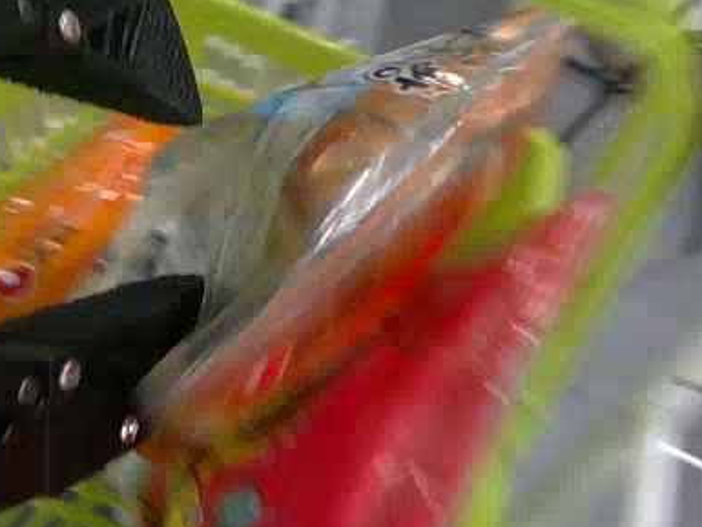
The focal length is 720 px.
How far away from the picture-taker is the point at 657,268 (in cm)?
178.5

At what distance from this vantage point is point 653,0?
199mm

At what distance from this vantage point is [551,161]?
389 mm

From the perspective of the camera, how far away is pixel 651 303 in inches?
67.46

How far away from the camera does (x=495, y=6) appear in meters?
1.377
